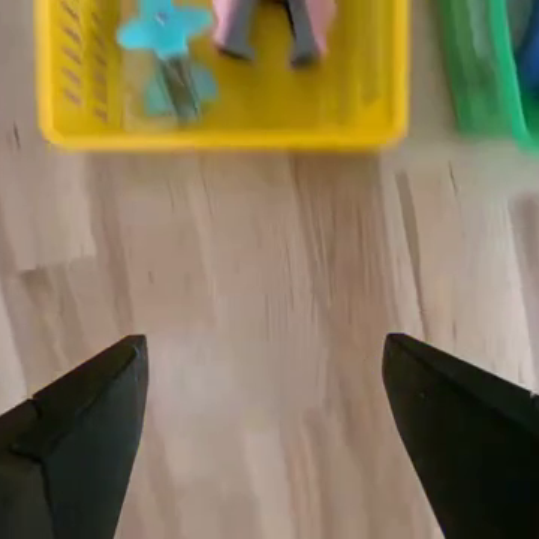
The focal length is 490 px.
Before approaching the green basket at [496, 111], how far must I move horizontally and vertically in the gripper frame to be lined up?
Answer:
Right: 8.1 cm and up: 4.9 cm.
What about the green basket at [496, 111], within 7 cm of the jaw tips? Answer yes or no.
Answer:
No.
